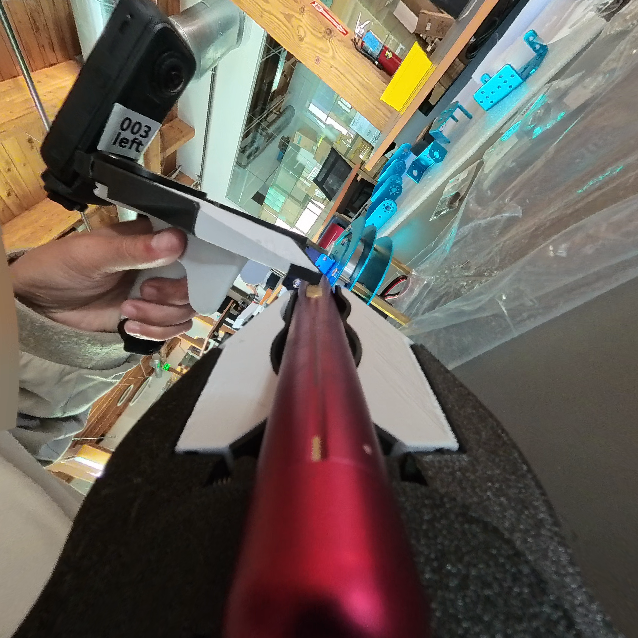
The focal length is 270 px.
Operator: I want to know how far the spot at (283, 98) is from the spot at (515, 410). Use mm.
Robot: 5864
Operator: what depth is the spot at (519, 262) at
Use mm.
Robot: 150
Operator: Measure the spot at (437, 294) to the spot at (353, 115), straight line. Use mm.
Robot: 4467
